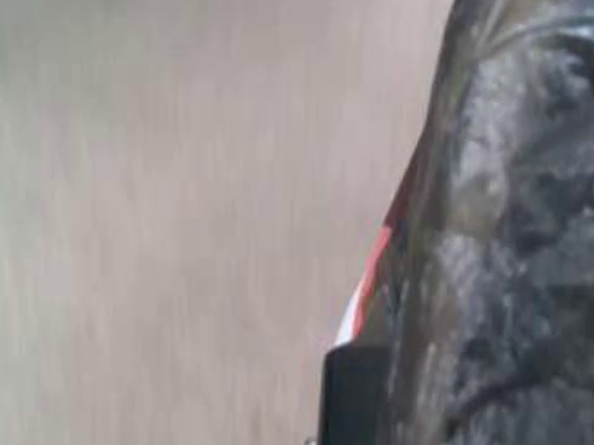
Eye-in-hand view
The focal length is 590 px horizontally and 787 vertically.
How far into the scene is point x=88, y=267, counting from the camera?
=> 45.4 cm
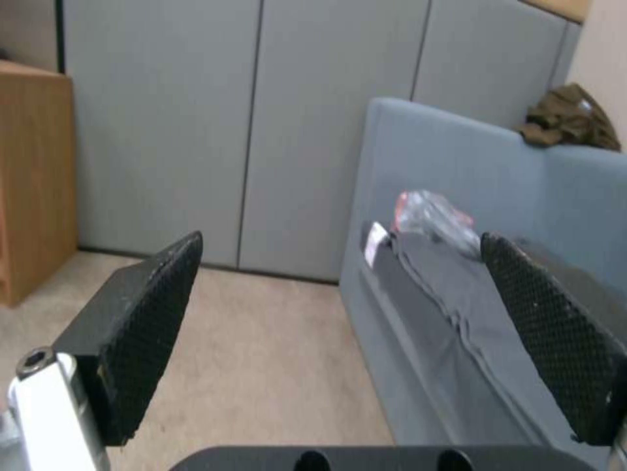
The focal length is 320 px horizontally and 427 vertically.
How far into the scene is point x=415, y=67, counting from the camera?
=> 112.9 cm
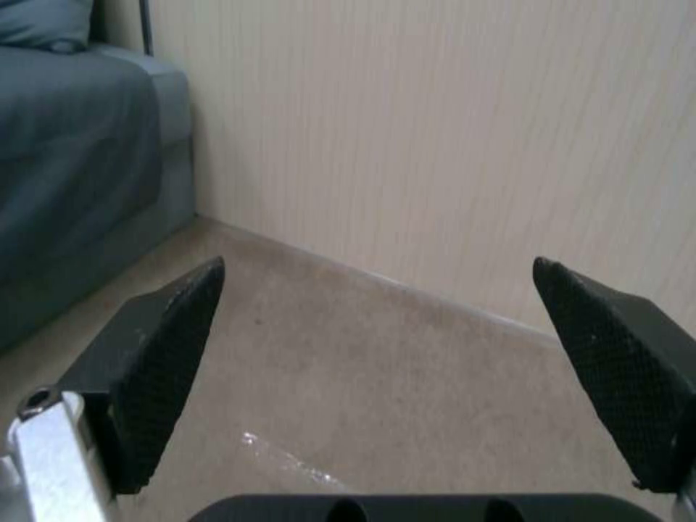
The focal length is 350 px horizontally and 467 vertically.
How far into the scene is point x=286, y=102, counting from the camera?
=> 76.0 cm
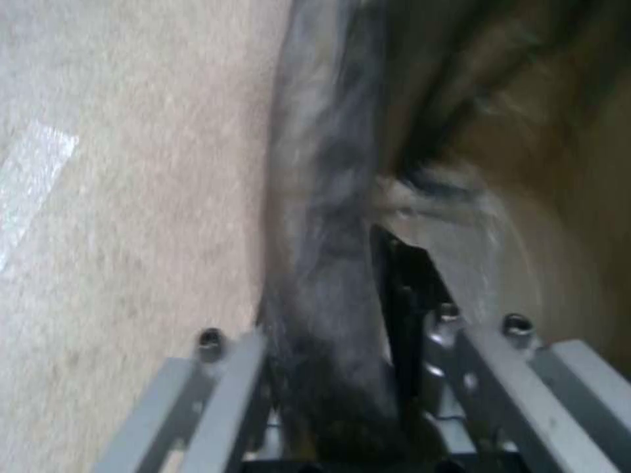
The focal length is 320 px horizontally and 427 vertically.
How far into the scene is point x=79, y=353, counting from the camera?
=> 23.8 cm
